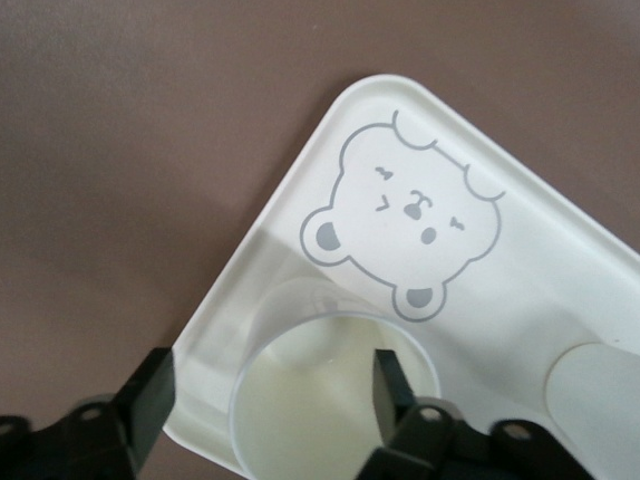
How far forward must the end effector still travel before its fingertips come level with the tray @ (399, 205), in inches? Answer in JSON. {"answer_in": 2.9}
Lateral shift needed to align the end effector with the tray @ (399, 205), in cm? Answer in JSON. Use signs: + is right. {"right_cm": 6.4}
